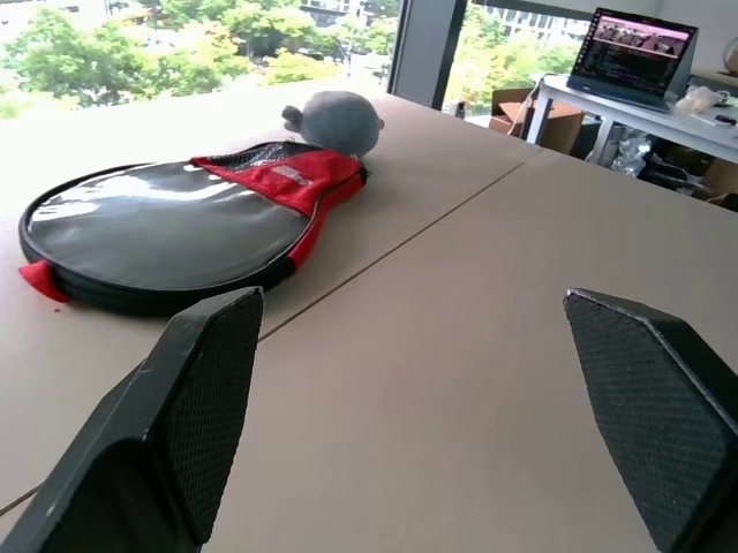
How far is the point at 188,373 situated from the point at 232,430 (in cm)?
2.1

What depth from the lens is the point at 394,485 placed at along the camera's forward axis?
7.64 inches

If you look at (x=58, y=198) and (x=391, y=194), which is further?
(x=391, y=194)

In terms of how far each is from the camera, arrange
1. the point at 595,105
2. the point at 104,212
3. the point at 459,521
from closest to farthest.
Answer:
the point at 459,521, the point at 104,212, the point at 595,105

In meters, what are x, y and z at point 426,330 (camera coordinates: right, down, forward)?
(0.035, 0.032, 0.283)

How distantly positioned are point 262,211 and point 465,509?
246mm

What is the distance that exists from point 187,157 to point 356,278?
8.93 inches

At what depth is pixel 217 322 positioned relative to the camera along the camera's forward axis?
0.08m

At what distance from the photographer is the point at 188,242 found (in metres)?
0.30

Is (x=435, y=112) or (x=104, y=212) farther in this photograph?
(x=435, y=112)

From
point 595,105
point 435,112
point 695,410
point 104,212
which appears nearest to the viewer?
point 695,410

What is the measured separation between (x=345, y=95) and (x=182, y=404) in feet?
1.50

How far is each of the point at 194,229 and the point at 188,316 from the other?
249 mm

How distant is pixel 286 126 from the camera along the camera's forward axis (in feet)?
1.63

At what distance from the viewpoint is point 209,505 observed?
0.235 feet

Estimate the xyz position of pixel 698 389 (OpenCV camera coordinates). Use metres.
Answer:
(0.046, 0.016, 0.063)

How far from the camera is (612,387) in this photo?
83 mm

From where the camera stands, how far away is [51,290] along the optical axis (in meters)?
0.26

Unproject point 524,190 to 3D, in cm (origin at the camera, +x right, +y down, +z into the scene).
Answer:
(17.3, -9.7, 50.8)

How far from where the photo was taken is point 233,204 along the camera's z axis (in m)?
0.35

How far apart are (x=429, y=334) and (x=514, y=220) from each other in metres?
0.20

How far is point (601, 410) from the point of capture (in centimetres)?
8.8
